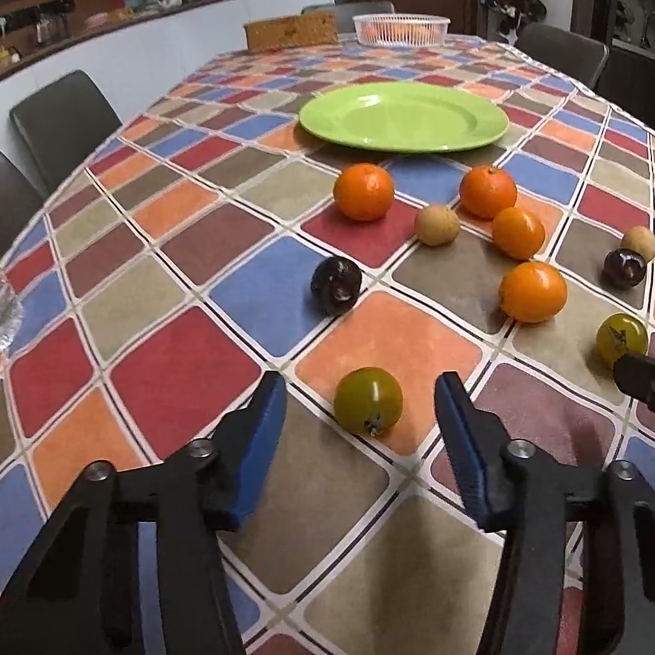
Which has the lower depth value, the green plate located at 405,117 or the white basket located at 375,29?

green plate

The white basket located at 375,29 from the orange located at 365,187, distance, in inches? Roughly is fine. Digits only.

31

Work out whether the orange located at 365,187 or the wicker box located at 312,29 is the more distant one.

wicker box

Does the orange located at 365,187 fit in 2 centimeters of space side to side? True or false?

false

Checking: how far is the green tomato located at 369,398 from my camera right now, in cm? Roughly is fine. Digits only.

13

